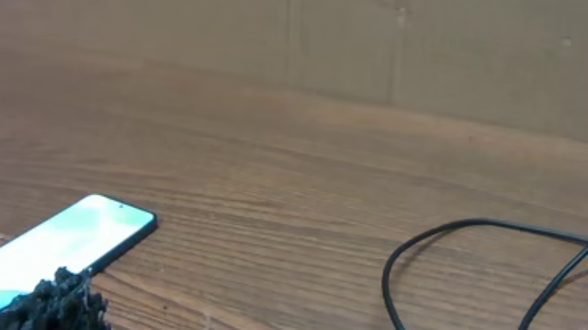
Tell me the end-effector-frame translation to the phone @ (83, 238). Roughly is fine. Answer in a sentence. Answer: Shift 21 cm to the left, 17 cm down and 23 cm forward.
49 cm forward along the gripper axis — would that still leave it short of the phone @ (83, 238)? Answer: no
